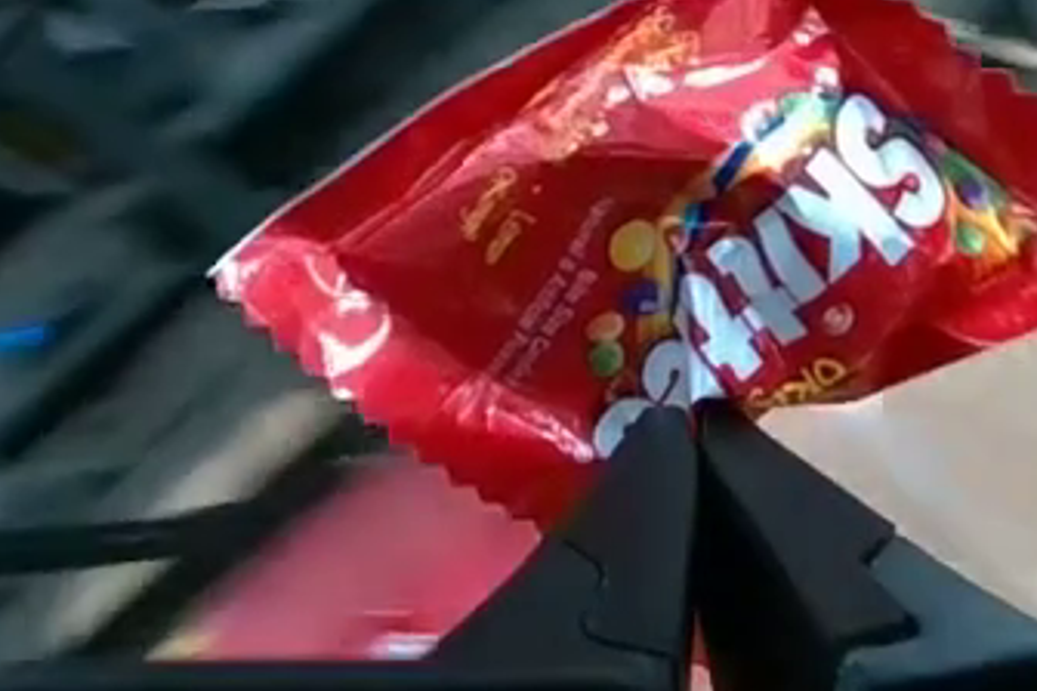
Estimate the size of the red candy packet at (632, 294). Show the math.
Physical size ≈ 8.1 cm
Endpoints: (416, 449), (966, 56)
Apparent size = √((966 - 416)² + (449 - 56)²) = 676 px
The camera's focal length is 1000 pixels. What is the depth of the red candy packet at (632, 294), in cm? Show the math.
Distance = focal length · physical size / apparent size = 1000 · 8.1 / 676 = 12.0 cm
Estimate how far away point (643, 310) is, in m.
0.11
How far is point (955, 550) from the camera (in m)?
0.40
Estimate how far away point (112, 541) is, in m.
0.63
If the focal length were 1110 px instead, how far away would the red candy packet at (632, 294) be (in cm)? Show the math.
Distance = focal length · physical size / apparent size = 1110 · 8.1 / 676 = 13.3 cm
